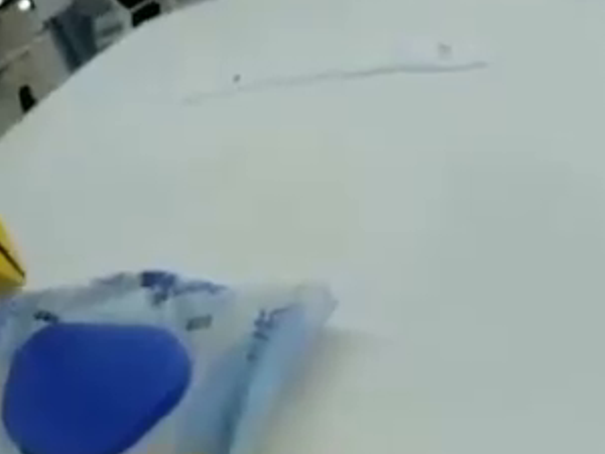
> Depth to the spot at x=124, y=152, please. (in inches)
Somewhere near 13.9 inches.
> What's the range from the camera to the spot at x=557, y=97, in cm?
The camera is 24.8 centimeters from the spot at x=557, y=97.
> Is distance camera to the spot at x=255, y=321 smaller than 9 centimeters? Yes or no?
no
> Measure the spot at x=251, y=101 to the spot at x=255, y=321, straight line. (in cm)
Straight line: 24.1 centimeters.
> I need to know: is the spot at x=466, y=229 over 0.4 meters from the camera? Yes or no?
no
